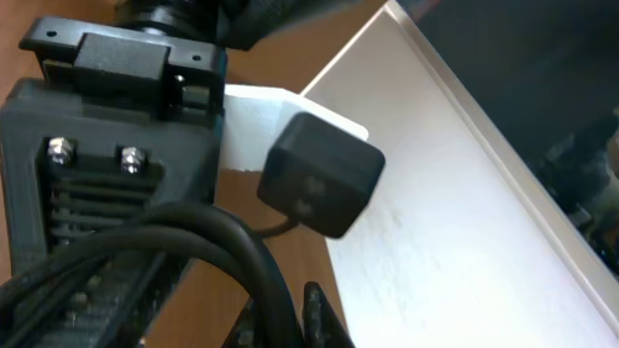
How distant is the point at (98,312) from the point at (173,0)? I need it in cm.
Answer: approx 13.5 cm
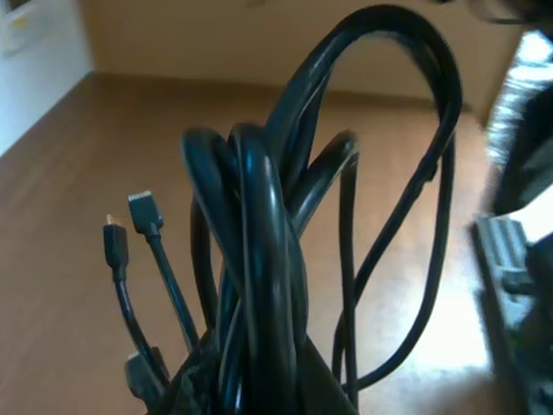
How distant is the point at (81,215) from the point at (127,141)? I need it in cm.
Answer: approx 18.5 cm
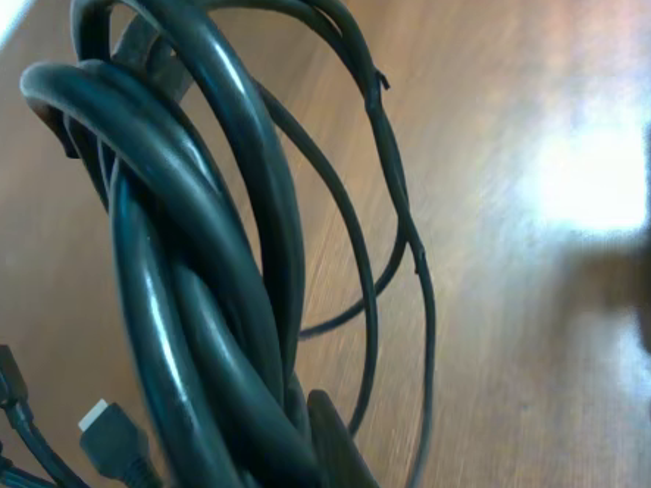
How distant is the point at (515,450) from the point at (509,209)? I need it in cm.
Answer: approx 17.9 cm
